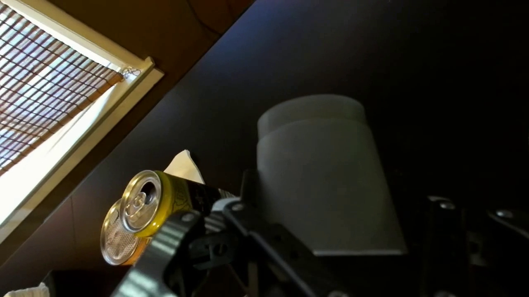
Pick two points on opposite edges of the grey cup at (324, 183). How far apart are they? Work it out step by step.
Real span ≈ 6.1 cm
Edge pixels: (259, 203), (382, 166)
Span in pixels = √((382 - 259)² + (203 - 166)²) = 128 px
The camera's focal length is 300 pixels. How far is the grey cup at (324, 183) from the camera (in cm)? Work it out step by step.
Distance = focal length · real span / span in pixels = 300 · 6.1 / 128 = 14.3 cm
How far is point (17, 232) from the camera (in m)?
1.279
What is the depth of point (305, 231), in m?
0.122
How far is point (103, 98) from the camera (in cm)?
108.6
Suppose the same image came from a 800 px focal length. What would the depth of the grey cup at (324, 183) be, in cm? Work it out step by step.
Distance = focal length · real span / span in pixels = 800 · 6.1 / 128 = 38.1 cm
